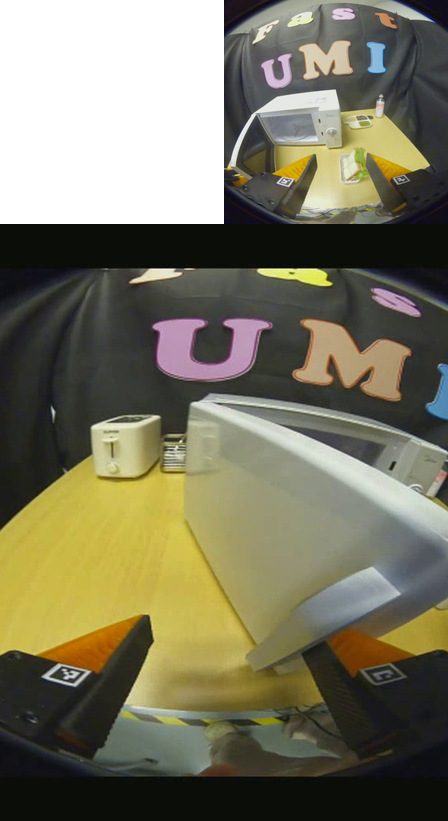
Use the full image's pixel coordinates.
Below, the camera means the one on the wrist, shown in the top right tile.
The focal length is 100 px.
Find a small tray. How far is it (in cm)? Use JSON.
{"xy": [359, 122], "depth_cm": 66.4}
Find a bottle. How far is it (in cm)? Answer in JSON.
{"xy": [379, 106], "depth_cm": 66.0}
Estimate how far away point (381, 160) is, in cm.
11.5
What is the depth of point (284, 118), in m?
0.675
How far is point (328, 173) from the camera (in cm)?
34.9
